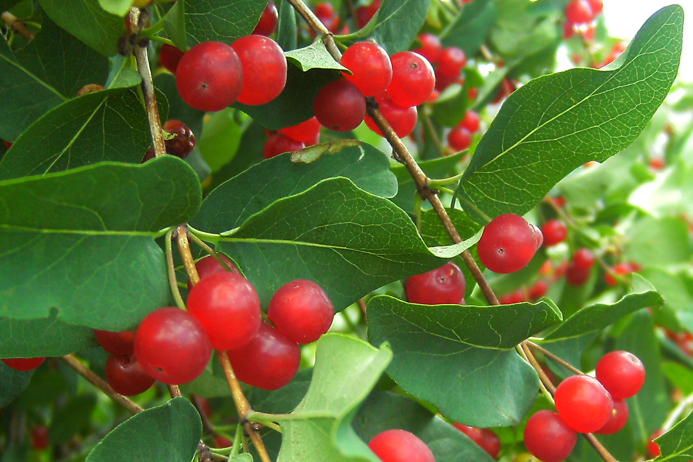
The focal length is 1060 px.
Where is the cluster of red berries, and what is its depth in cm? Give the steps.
Position in the image: (220, 330)
Opposite edges: (109, 358), (330, 308)
Size in the image = √((330 - 109)² + (358 - 308)²) = 227 px
Actual size ≈ 2.3 cm
Depth = focal length × actual size / size in the image = 1060 × 2.3 / 227 = 10.7 cm
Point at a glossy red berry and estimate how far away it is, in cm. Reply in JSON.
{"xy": [172, 345], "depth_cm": 10.5}
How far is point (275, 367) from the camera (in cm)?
11.5
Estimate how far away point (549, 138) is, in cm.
13.0
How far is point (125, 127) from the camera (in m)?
0.123
